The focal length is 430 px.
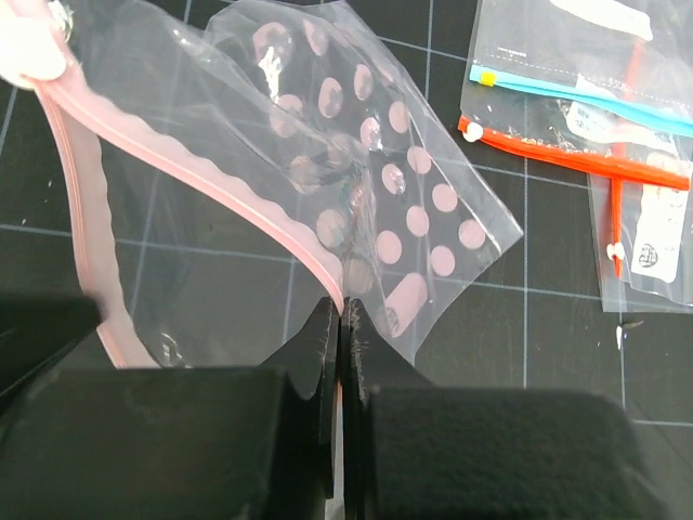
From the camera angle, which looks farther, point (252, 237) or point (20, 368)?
point (252, 237)

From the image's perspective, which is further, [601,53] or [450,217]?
[601,53]

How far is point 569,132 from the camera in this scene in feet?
1.334

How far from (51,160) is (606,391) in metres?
0.490

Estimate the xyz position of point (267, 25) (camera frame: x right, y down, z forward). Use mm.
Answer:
(-66, -193, 348)

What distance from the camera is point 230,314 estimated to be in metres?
0.314

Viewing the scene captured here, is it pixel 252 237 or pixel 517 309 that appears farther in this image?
pixel 517 309

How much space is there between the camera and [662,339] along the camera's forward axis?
15.83 inches

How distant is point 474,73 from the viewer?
0.395 m

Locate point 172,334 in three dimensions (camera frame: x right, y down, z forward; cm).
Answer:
(-12.6, 5.4, 30.3)

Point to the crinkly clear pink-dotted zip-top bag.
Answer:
(412, 206)

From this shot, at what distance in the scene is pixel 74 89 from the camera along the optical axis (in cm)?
11.9

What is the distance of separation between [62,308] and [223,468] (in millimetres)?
143

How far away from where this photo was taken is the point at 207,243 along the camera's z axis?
31.9 cm

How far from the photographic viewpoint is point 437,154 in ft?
1.206

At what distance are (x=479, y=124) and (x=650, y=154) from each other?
18.9cm

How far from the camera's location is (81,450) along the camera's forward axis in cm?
3.1
